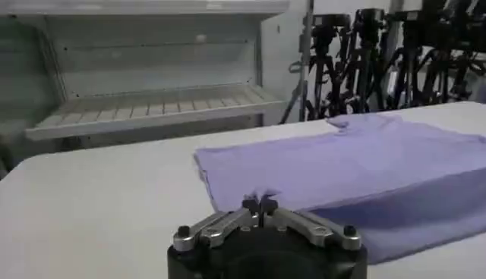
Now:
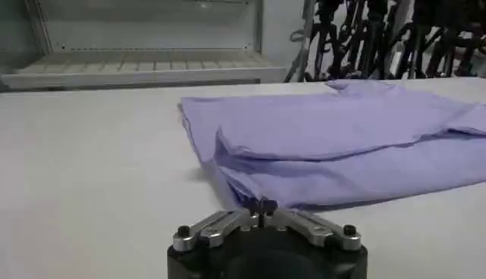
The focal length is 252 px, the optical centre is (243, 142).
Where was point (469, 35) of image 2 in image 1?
[460, 52]
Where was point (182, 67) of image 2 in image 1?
[189, 107]
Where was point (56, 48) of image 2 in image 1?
[71, 96]
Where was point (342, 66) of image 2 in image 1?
[341, 93]
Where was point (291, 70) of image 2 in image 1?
[292, 99]
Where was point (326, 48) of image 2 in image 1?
[324, 79]
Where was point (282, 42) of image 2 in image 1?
[281, 73]
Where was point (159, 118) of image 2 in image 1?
[178, 174]
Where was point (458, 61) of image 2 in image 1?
[452, 80]
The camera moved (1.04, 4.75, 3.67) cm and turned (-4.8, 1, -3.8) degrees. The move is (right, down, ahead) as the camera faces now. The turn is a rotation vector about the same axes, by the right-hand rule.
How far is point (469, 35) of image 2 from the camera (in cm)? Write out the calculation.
Match in image 1: (460, 52)
Lens distortion: small
Without the rotation = (460, 52) rotated by (4.8, -1, 3.8) degrees = (465, 44)
Parallax in y = 44 - 35 = 9 px, too small to triangulate
Depth ≈ 133.0 cm
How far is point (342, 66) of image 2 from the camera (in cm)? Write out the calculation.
Match in image 1: (341, 93)
Lens distortion: small
Without the rotation = (341, 93) rotated by (4.8, -1, 3.8) degrees = (342, 78)
Parallax in y = 78 - 66 = 12 px
Pixels from centre = 78 - 142 = -64 px
Depth = (focal length × move down - pixels from centre × move ahead) / parallax = (252 × 4.75 - (-64) × 3.67) / 12 = (1197 - (-234.88)) / 12 = 1431.88 / 12 = 119.3 cm
